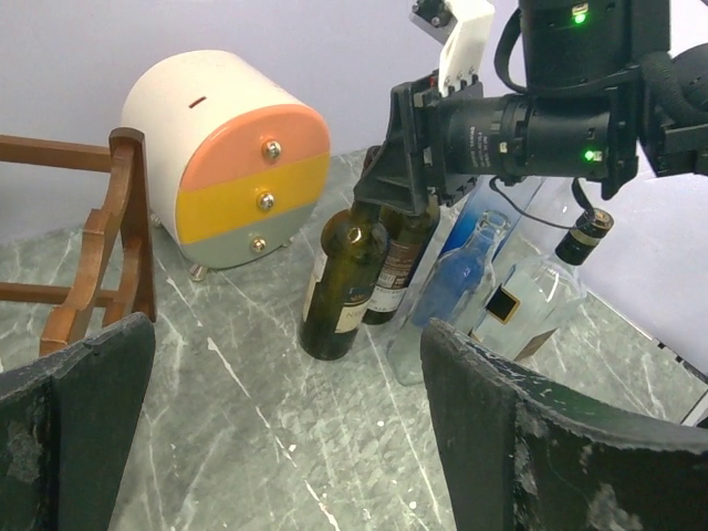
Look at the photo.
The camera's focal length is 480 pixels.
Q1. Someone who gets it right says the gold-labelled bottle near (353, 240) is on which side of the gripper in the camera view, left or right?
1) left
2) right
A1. 2

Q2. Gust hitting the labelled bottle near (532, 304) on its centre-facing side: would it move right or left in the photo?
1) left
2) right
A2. 2

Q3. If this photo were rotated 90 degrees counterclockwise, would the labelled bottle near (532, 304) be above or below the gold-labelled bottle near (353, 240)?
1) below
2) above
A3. 2

